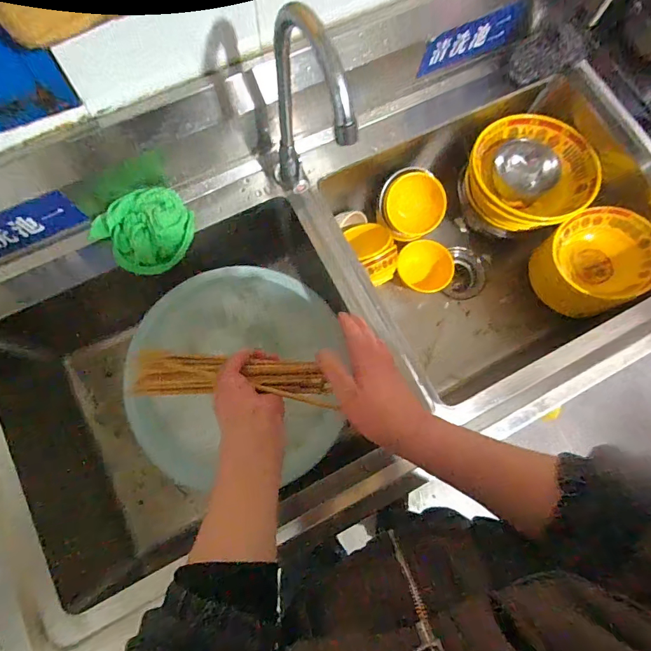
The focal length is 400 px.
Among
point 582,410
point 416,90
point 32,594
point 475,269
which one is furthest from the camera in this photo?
point 582,410

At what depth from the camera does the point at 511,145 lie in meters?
0.764

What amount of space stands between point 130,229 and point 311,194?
27.2 centimetres

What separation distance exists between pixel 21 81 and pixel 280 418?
454 millimetres

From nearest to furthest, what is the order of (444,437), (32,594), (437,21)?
(444,437)
(32,594)
(437,21)

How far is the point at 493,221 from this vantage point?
2.570 ft

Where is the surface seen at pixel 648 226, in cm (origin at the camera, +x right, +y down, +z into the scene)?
(54.7, -16.8, 69.9)

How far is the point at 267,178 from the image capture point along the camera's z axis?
64.8 cm

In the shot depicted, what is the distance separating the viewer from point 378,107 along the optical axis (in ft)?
2.206

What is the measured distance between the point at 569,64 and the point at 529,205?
0.232 metres

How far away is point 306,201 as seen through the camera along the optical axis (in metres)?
0.625

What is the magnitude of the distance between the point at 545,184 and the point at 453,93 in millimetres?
237

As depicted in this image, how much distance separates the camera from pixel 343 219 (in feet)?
2.507

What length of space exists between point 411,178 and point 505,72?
0.225 meters

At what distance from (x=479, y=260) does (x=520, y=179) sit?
0.168 meters

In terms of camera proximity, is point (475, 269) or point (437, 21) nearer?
point (437, 21)

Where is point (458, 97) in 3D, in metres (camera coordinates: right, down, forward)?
(0.233, -0.400, 0.718)

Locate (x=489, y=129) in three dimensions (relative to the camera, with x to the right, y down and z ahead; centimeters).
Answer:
(30.3, -36.4, 76.0)

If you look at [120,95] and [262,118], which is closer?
[120,95]

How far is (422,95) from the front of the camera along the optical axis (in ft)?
2.283

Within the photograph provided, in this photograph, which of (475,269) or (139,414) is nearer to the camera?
(139,414)

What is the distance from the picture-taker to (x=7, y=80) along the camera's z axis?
418mm

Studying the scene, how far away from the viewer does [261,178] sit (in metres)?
0.648
